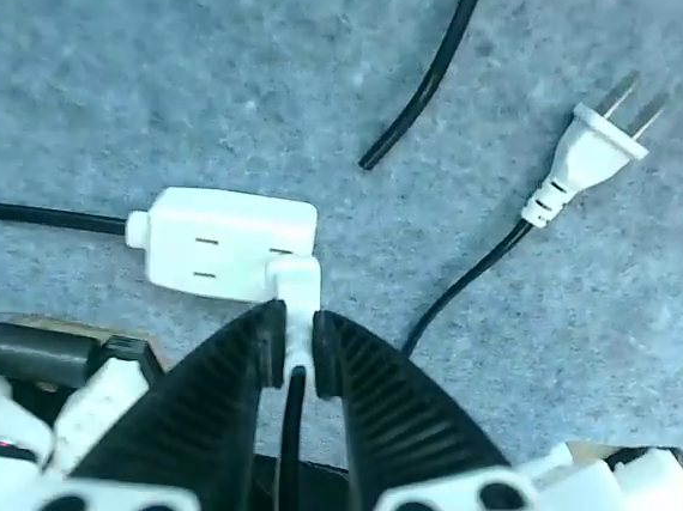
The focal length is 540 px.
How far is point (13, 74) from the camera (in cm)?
15.3
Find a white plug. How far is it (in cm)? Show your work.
Position in the image: (211, 242)
Edge pixels: (210, 296), (227, 190)
Size in pixels = sqrt((227 - 210)^2 + (296 - 190)^2) = 107 px
Actual size ≈ 3.3 cm
Depth = focal length * actual size / size in pixels = 540 * 3.3 / 107 = 16.7 cm
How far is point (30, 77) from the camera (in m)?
0.15
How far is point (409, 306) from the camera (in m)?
0.19
